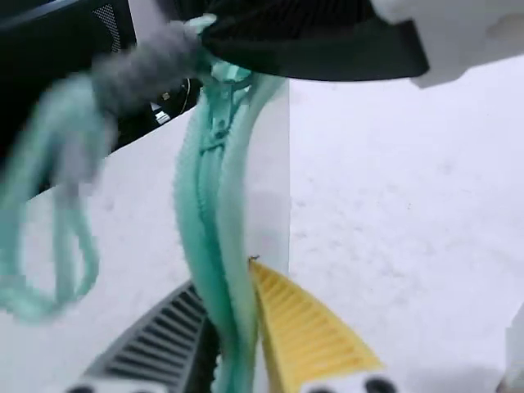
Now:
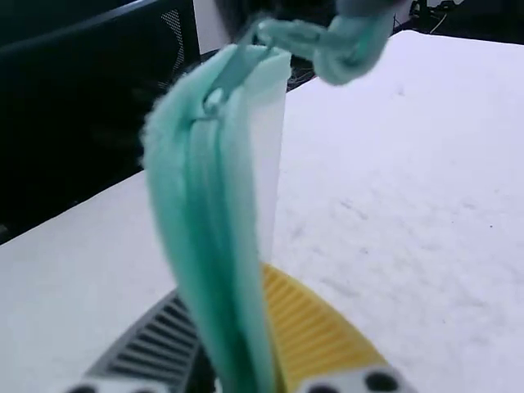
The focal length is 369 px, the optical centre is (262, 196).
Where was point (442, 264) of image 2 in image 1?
[371, 231]
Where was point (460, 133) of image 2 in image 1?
[387, 111]
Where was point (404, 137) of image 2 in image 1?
[339, 116]
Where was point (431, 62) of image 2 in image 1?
hidden
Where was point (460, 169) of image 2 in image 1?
[387, 144]
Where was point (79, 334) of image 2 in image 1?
[33, 324]
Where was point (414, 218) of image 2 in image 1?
[348, 191]
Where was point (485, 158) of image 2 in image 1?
[408, 134]
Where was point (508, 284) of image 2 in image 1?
[425, 244]
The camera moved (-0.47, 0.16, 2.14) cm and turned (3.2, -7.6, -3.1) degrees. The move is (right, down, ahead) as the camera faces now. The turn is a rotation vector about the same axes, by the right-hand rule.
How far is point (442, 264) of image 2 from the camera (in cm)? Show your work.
Same point in image 1: (371, 231)
Lens distortion: small
With the camera's turn undone = (371, 231) rotated by (-3.2, 7.6, 3.1) degrees = (425, 262)
Disparity in x = 425 − 442 = -17 px
Pixels from centre = 425 − 262 = 163 px
Depth = (focal length × move right − pixels from centre × move ahead) / disparity = (369 × (-0.47) − 163 × 2.14) / (-17) = (-173.43 − 348.82) / (-17) = -522.25 / (-17) = 30.7 cm
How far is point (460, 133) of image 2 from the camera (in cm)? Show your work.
Same point in image 1: (387, 111)
Lens distortion: small
With the camera's turn undone = (387, 111) rotated by (-3.2, 7.6, 3.1) degrees = (447, 137)
Disparity in x = 447 − 460 = -13 px
Pixels from centre = 447 − 262 = 185 px
Depth = (focal length × move right − pixels from centre × move ahead) / disparity = (369 × (-0.47) − 185 × 2.14) / (-13) = (-173.43 − 395.9) / (-13) = -569.33 / (-13) = 43.8 cm
